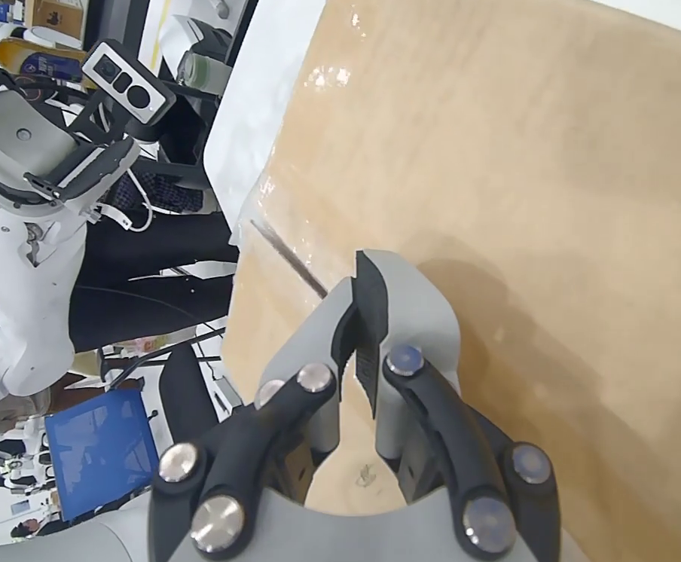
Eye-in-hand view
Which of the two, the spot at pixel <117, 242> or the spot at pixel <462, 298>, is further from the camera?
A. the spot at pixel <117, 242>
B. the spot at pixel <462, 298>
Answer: A
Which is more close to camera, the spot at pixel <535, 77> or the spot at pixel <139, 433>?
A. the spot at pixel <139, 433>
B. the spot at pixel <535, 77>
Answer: B
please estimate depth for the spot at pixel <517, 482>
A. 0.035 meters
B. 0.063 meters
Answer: B
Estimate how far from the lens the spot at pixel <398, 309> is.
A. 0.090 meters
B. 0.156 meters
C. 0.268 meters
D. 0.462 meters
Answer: A
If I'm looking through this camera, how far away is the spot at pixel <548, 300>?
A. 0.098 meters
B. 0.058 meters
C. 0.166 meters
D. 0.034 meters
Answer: A
